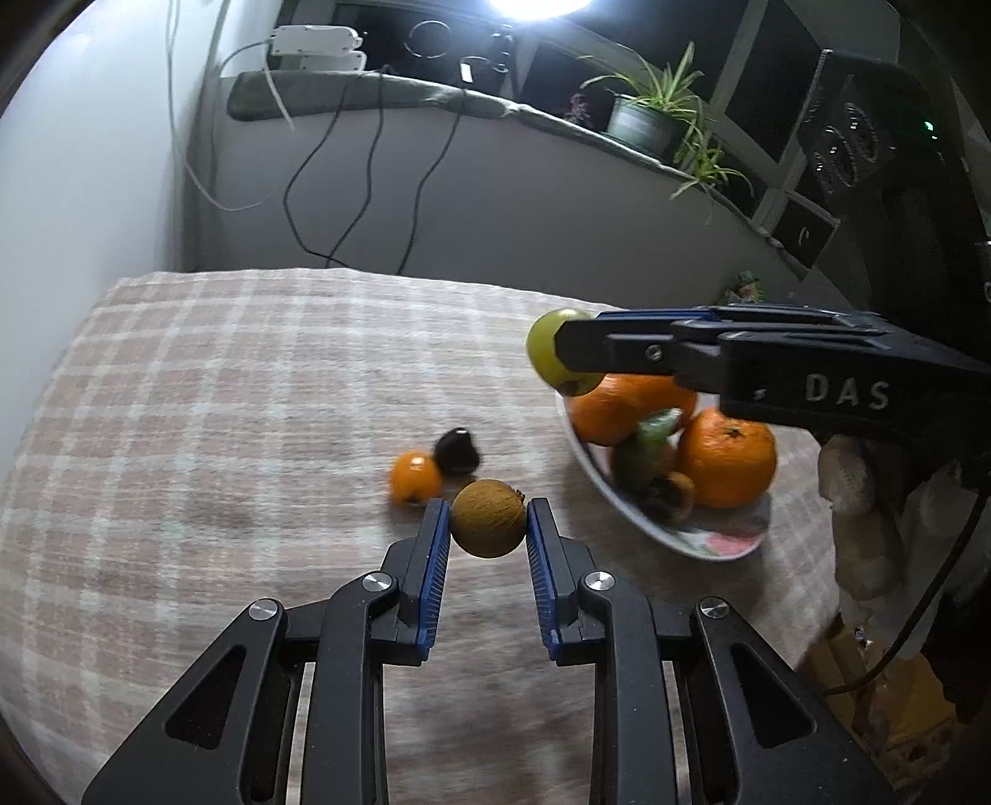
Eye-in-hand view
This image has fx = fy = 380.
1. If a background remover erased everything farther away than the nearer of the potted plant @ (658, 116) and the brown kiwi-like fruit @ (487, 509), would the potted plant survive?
No.
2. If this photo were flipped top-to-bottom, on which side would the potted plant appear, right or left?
Right.
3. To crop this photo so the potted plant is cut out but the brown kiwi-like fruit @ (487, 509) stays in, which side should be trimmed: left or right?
Right.
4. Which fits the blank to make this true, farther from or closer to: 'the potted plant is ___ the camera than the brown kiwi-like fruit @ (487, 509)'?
Farther from.
